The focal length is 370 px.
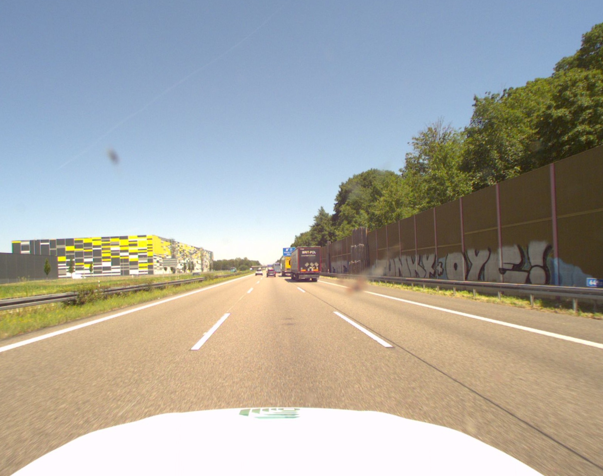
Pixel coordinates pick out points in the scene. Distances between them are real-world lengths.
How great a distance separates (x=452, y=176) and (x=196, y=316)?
85.9 ft

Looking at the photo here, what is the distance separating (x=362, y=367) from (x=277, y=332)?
140 inches

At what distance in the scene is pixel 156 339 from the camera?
800 cm

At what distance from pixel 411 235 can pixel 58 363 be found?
107ft

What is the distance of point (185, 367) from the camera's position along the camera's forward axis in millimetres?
5707

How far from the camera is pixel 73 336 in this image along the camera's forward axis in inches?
326

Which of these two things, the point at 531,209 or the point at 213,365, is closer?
the point at 213,365

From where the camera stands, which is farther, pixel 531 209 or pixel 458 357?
pixel 531 209

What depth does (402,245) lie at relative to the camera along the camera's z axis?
3753cm

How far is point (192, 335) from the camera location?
848 cm

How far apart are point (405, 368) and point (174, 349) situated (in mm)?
4265

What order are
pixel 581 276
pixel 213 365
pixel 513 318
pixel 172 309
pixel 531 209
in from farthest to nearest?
pixel 531 209, pixel 581 276, pixel 172 309, pixel 513 318, pixel 213 365

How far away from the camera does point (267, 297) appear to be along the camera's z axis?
20.1 m

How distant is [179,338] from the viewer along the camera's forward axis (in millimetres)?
8223

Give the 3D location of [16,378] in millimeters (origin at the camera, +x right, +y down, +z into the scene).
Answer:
(-4176, 2026, 4954)

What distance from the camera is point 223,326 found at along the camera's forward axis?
32.2ft

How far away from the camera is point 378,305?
49.8ft

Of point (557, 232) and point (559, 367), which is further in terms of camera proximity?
point (557, 232)

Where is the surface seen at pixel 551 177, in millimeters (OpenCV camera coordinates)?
(11148, -2612, 18426)

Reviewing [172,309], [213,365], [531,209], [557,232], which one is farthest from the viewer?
[531,209]

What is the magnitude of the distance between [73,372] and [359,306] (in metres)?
11.1

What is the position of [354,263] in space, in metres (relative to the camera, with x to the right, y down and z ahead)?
(6.80, 3.49, 50.66)

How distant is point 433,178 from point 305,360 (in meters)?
29.9
